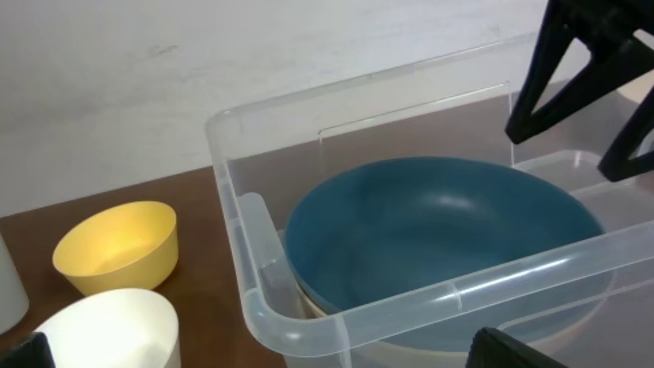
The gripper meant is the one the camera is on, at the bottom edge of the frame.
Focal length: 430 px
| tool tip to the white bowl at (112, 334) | 28.1 cm |
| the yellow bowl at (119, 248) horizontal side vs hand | left |
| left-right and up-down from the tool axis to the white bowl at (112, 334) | left 12.1 cm and down 17.1 cm |
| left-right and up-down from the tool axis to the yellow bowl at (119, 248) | left 15.3 cm and down 16.9 cm |
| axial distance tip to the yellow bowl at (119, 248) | 30.9 cm |
